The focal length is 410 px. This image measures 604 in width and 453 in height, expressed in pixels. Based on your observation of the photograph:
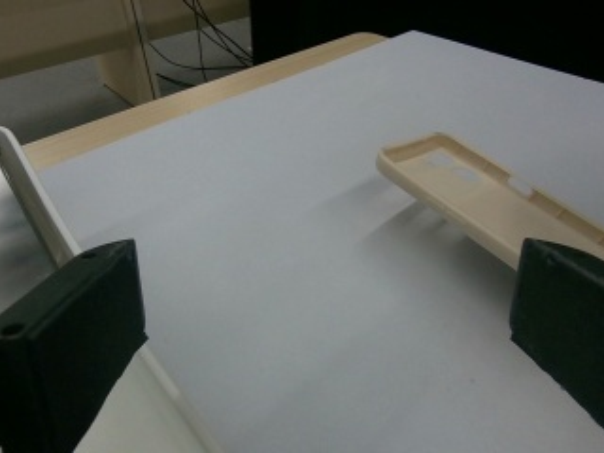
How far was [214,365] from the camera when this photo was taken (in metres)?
0.223

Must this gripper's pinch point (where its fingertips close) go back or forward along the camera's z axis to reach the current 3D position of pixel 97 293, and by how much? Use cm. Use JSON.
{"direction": "back", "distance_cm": 3.9}

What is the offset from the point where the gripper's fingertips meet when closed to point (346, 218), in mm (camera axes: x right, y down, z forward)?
(26, -14, 201)

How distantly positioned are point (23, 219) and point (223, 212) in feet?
0.440

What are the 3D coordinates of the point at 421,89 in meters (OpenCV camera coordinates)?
(0.140, -0.160, 0.482)

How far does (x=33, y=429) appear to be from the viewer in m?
0.060

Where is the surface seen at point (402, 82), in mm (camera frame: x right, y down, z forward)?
(122, -174, 496)

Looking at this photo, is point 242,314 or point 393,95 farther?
point 393,95

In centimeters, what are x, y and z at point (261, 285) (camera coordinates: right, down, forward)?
(-2.6, 3.8, 26.5)

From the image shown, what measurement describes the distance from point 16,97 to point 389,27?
5.931ft

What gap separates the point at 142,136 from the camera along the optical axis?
0.399 metres

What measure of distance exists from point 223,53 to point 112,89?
57.3 centimetres

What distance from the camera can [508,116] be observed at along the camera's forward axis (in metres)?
0.433

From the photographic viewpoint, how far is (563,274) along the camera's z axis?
0.080 meters

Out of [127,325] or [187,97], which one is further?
[187,97]

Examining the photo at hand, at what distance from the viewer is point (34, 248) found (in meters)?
0.227

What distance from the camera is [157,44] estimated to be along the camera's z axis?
2170 mm

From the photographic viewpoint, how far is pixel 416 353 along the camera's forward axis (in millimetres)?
230

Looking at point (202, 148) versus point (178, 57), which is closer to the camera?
point (202, 148)

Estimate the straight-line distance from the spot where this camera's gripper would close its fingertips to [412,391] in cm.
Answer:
13.7

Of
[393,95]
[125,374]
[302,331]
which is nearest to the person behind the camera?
[125,374]

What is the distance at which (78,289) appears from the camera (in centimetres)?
7.0

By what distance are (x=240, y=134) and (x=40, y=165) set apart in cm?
20.1

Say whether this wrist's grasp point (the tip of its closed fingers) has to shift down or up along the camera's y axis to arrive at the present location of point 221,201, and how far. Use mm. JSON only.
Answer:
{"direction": "up", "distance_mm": 28}

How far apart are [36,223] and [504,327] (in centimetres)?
27.5

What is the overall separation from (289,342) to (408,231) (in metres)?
0.127

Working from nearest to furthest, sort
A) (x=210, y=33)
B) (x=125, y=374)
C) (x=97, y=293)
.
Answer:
1. (x=97, y=293)
2. (x=125, y=374)
3. (x=210, y=33)
